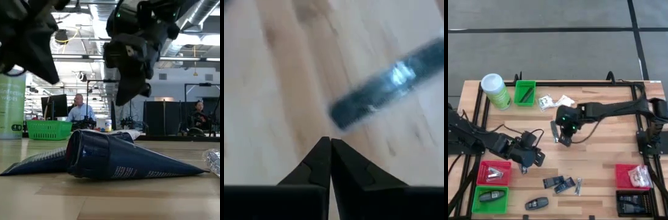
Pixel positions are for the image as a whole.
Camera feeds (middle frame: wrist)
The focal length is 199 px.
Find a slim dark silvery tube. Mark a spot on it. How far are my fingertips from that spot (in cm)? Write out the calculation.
Where the fingertips would meet: pixel (330, 144), depth ~ 10.9 cm
Slim dark silvery tube: pixel (394, 82), depth ~ 19.3 cm
Forward = object depth - fingertip depth = 19.3 - 10.9 = 8.4 cm
Right of the fingertips ~ 7.1 cm
Down from the fingertips ~ -4.6 cm
Straight-line distance = sqrt(forward**2 + right**2 + down**2) = sqrt(8.4**2 + 7.1**2 + (-4.6)**2) = 11.9 cm
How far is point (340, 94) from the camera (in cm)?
20.8
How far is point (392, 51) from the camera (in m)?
0.196
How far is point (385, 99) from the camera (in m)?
0.195
